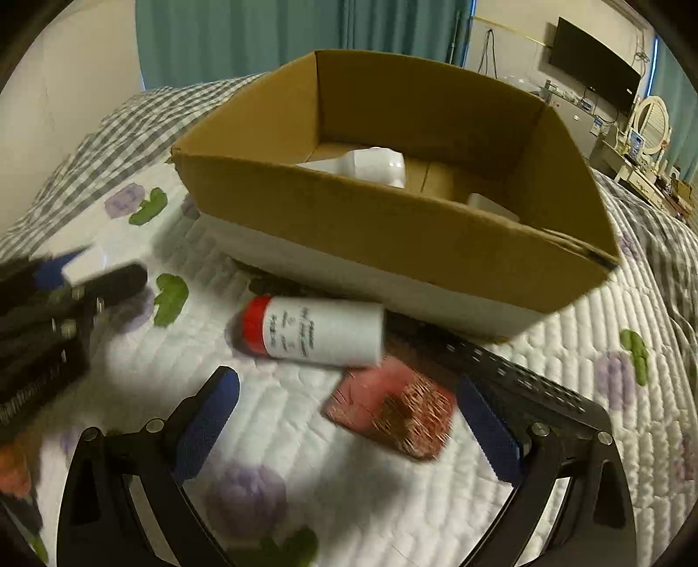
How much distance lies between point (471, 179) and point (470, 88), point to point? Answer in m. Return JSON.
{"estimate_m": 0.096}
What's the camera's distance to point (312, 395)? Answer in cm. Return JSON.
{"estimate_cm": 14.4}
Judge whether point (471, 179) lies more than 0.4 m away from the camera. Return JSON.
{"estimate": false}
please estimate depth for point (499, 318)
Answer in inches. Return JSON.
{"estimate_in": 5.1}
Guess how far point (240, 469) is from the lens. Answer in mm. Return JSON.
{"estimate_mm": 110}
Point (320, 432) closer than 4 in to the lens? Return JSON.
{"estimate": false}
